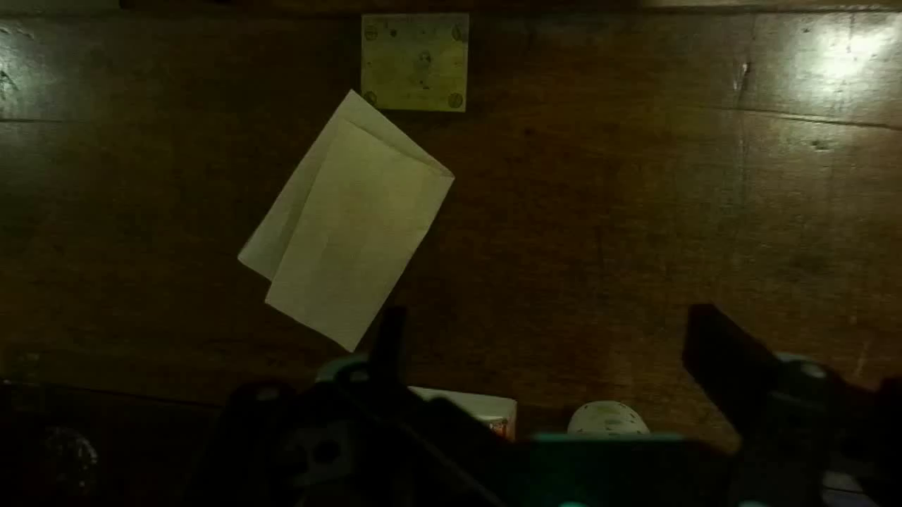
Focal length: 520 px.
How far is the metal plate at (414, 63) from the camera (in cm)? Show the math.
Physical size ≈ 7.9 cm
Edge pixels: (361, 61), (468, 62)
Size in the image = sqrt((468 - 361)^2 + (62 - 61)^2) = 107 px
Distance from the camera = focal length * physical size / size in the image = 520 * 7.9 / 107 = 38.4 cm
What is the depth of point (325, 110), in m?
0.391
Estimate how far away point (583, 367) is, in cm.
39.9
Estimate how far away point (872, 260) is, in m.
0.344
